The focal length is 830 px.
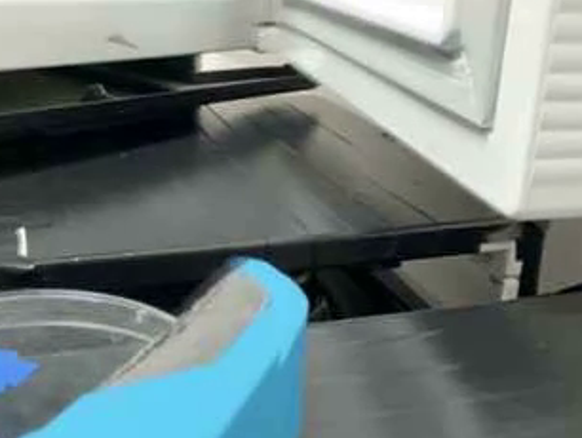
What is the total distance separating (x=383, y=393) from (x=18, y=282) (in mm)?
135

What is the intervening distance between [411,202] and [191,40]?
0.641 feet

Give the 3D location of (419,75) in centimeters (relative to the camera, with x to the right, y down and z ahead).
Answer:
(4.4, -4.9, 28.2)

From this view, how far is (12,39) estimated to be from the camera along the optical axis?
1.294 feet

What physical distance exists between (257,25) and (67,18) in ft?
0.45

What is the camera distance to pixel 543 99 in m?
0.22

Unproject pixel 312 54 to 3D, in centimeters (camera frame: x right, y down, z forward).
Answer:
(1.1, -8.6, 43.2)

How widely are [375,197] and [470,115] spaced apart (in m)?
0.11

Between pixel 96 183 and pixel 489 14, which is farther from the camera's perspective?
pixel 96 183

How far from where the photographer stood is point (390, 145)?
0.43 m

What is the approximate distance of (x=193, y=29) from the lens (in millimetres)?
477

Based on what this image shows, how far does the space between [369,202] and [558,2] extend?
148mm

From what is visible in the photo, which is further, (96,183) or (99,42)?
(99,42)

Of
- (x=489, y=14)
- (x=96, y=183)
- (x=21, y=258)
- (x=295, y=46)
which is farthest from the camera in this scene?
(x=295, y=46)

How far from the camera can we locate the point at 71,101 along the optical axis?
1.356ft

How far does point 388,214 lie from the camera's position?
33.1 centimetres

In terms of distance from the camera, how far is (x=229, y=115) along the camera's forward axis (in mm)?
479

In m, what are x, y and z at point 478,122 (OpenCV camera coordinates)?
(0.054, -0.028, 0.240)

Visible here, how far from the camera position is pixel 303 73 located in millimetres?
454

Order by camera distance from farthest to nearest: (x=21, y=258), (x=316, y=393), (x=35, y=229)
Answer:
1. (x=35, y=229)
2. (x=21, y=258)
3. (x=316, y=393)

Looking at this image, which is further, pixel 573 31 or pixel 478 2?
pixel 478 2

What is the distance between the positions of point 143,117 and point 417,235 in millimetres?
168

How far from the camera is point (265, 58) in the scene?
1.729 ft
